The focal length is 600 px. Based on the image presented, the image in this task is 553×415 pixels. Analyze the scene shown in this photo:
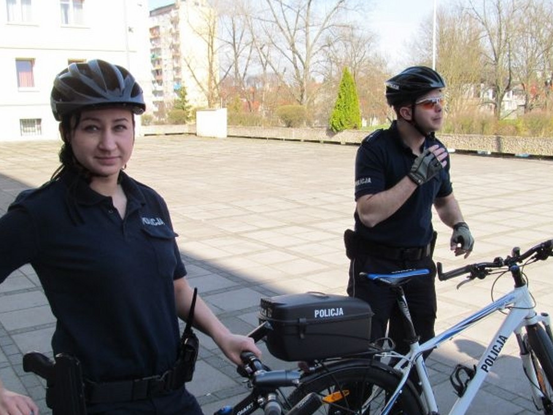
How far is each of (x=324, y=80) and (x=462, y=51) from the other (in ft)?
37.5

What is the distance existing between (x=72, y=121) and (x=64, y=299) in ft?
1.61

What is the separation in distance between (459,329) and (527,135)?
19.4 m

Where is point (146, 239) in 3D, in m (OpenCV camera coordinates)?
(-0.37, 0.09, 1.74)

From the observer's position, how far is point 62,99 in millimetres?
1647

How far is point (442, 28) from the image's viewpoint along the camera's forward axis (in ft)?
122

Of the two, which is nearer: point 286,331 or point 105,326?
point 105,326

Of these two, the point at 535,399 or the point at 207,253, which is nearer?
the point at 535,399

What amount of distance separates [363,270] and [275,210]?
7.41m

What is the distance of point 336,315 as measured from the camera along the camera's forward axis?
2.18 m

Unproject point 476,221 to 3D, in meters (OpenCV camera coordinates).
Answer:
(3.06, 0.21, 9.22)

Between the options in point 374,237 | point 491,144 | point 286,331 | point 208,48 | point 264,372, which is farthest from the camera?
point 208,48

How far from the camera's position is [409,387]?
2.56m

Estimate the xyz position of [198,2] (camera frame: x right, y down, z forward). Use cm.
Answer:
(-680, -1786, 5260)

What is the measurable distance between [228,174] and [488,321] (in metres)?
11.4

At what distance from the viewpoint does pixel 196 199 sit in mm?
11540

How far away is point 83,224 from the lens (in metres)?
1.63

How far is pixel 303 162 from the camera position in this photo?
1864cm

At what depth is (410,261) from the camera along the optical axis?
298 centimetres

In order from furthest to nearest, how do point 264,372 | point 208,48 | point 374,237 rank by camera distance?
point 208,48 → point 374,237 → point 264,372

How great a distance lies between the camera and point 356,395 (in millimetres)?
2447

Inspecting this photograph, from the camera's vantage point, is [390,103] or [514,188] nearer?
[390,103]

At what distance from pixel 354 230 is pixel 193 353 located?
151 cm
